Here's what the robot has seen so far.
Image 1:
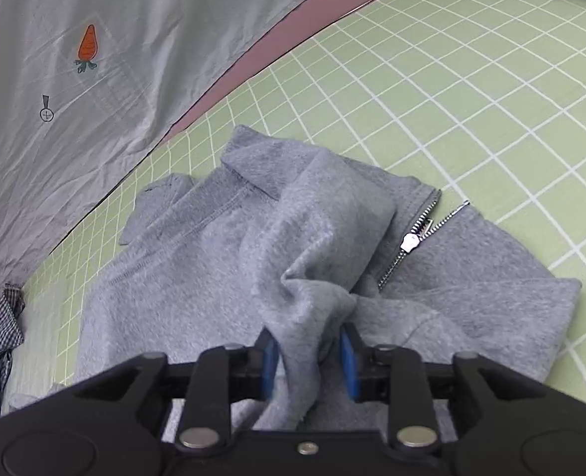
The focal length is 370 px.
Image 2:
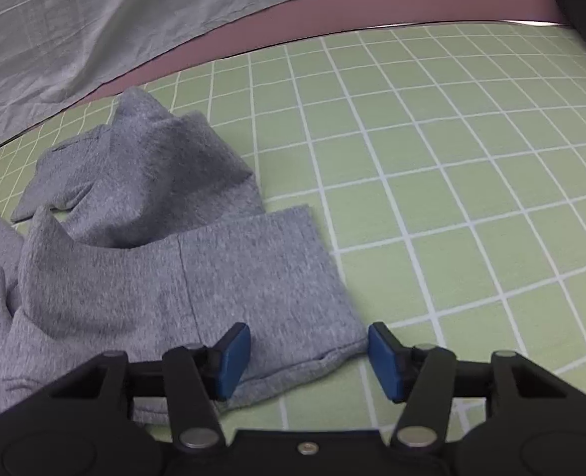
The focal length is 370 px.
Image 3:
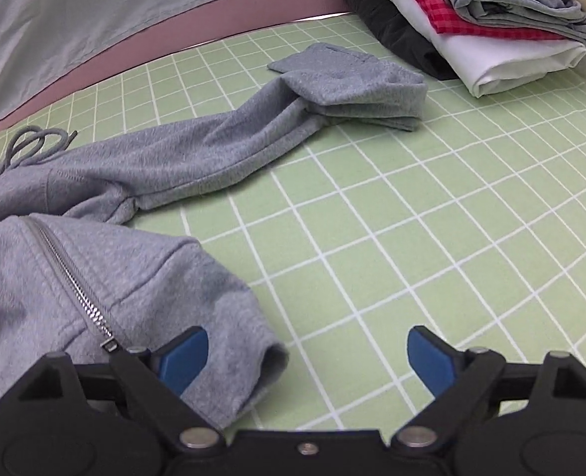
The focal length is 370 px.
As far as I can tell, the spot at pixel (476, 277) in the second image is 169 millimeters from the camera.
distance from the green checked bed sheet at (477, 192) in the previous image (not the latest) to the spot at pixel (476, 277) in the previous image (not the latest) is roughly 59 millimeters
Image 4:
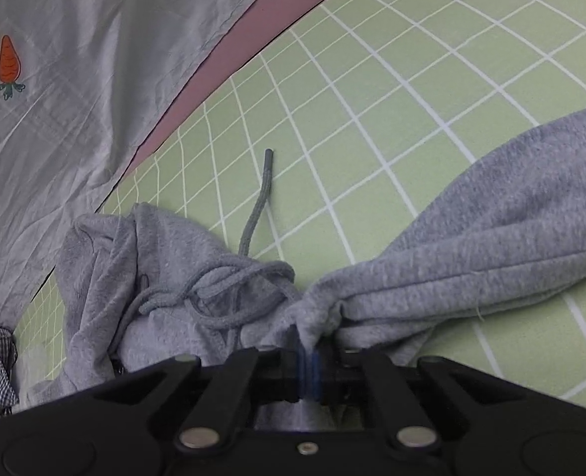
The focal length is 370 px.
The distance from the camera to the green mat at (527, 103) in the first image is 237 millimeters.
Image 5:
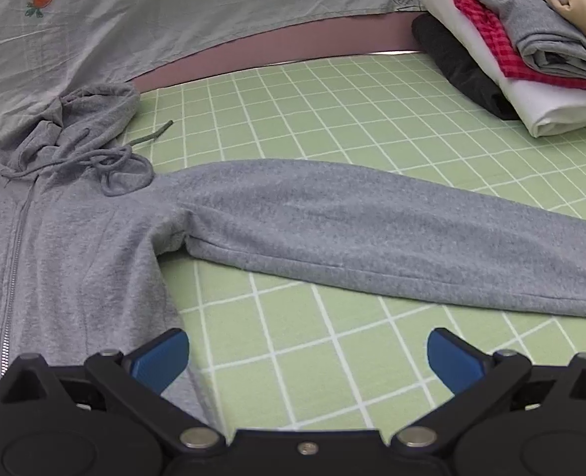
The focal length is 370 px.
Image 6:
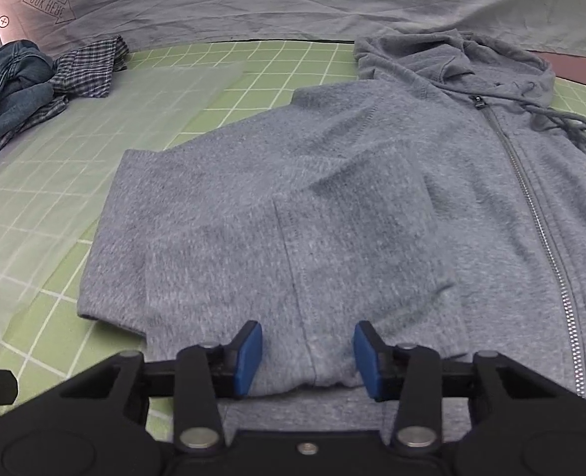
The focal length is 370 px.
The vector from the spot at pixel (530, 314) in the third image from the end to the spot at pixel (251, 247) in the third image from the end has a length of 160 millimeters.
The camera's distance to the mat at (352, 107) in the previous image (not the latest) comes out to 420 millimeters.
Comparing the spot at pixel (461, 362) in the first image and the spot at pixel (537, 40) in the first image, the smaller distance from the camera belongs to the spot at pixel (461, 362) in the first image.
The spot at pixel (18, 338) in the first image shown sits 543 millimeters from the camera.
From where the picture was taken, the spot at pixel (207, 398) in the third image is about 160 millimeters away.
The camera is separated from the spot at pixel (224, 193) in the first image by 329 millimeters.
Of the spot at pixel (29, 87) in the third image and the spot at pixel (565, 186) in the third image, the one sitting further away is the spot at pixel (29, 87) in the third image.
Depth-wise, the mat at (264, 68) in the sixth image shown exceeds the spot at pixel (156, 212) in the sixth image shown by 194 millimeters.
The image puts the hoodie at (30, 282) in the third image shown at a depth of 164 millimeters.
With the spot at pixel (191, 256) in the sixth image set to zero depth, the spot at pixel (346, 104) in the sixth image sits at 86 millimeters.
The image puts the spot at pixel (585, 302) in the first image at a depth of 156 millimeters.
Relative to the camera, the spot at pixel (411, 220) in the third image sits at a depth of 249 millimeters.
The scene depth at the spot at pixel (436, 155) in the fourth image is 171 millimeters.
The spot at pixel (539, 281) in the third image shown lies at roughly 209 millimeters from the camera.
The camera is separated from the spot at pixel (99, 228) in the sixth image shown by 213 millimeters.
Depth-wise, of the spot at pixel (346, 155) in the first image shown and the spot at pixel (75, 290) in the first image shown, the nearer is the spot at pixel (346, 155) in the first image shown.
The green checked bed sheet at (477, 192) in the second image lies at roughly 200 millimeters from the camera.
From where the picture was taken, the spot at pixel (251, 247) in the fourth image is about 227 millimeters away.
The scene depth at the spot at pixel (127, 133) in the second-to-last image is 415 millimeters.
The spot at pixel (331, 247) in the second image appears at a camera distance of 196 millimeters.
